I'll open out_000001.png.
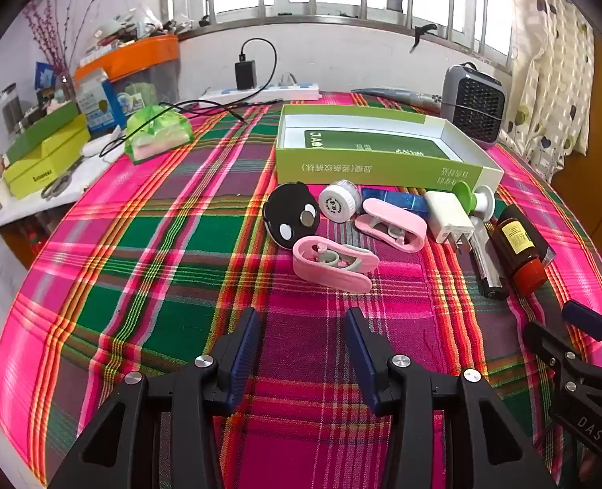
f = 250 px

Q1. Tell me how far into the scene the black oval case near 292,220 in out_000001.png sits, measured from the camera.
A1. 15.0 cm.

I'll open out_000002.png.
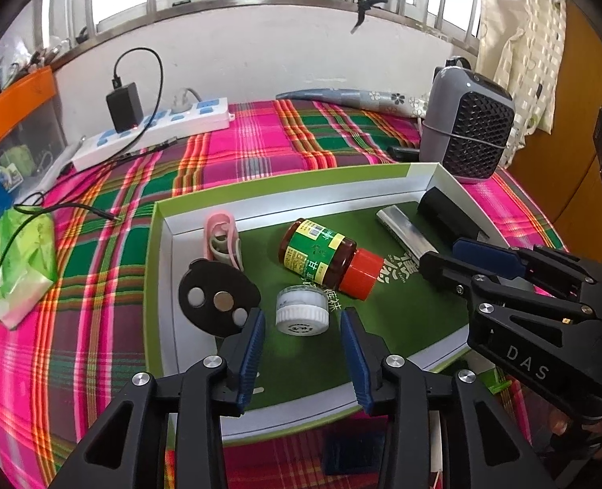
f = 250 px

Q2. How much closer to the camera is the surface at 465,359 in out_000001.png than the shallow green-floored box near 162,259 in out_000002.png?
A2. 3.5 cm.

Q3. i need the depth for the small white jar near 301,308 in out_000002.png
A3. 11.3 cm.

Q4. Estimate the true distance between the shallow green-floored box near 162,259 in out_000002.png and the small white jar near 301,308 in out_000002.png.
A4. 9.4 cm.

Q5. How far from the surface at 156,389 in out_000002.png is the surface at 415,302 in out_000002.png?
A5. 15.0 cm.

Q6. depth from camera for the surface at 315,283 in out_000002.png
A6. 14.9 cm.

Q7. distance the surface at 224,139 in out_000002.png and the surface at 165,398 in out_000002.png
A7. 28.3 cm.

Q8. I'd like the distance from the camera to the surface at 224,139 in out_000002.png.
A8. 27.2 cm.

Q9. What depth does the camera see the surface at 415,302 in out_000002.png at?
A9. 14.6 cm.

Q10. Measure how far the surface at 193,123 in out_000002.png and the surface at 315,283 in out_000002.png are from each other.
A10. 26.5 cm.

